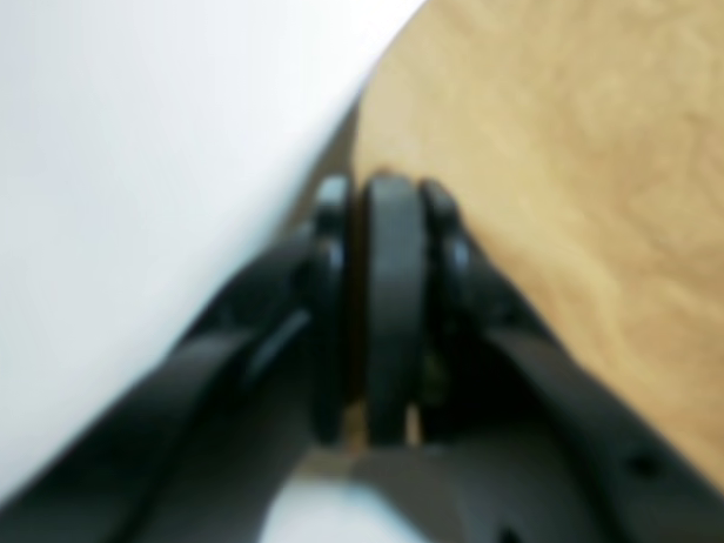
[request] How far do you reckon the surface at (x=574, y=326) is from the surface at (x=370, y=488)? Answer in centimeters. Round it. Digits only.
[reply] 7
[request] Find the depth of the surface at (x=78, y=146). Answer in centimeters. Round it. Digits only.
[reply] 18
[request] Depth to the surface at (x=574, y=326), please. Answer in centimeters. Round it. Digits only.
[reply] 19
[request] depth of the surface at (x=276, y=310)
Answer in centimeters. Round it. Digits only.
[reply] 9
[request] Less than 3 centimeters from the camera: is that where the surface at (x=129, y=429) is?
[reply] no
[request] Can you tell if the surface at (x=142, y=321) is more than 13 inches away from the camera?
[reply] no
